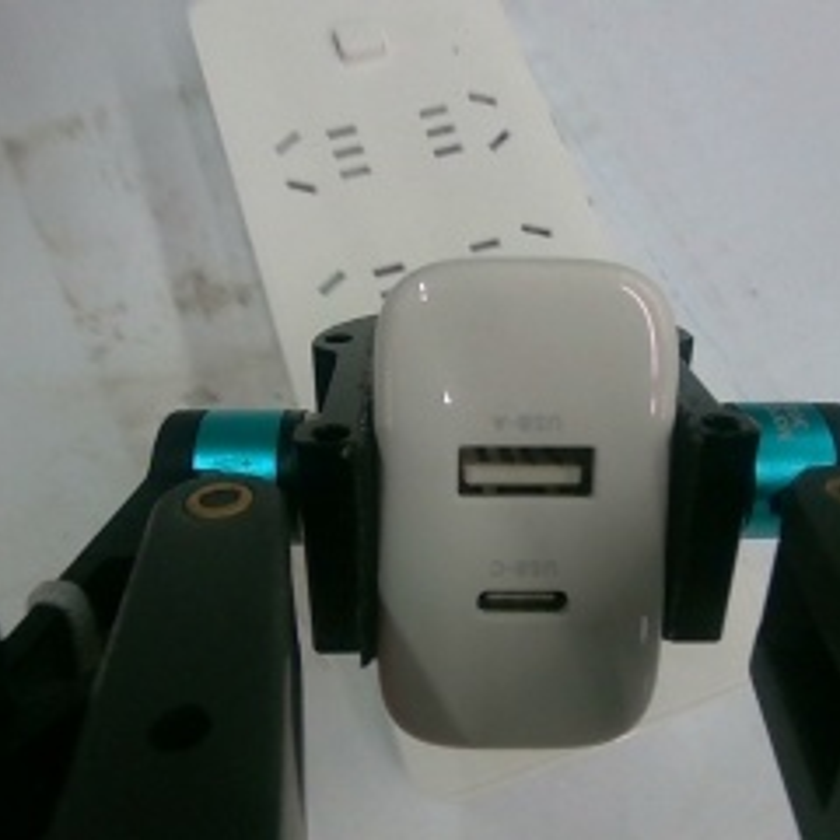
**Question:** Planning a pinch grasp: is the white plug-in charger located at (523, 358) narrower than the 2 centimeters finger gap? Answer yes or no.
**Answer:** No

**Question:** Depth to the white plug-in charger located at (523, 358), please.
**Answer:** Approx. 9.1 centimeters

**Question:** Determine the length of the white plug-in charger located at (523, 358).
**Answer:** Approx. 6.1 centimeters

